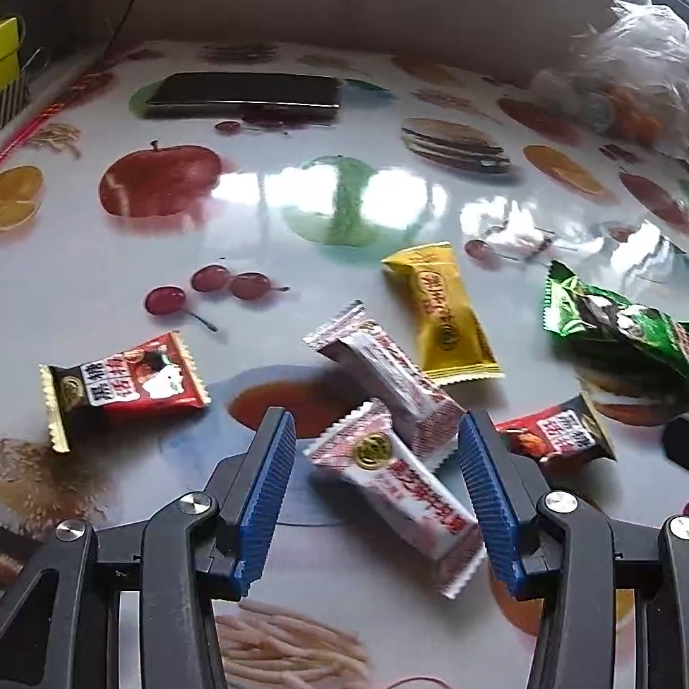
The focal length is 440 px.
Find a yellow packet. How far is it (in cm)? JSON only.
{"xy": [441, 315], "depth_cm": 18.8}
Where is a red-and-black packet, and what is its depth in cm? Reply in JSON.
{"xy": [126, 387], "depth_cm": 14.3}
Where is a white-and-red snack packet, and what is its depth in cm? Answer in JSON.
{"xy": [404, 493], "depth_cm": 13.4}
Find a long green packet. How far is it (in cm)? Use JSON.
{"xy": [630, 330], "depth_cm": 20.7}
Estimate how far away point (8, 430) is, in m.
0.129
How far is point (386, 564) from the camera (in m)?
0.134
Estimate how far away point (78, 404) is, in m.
0.128
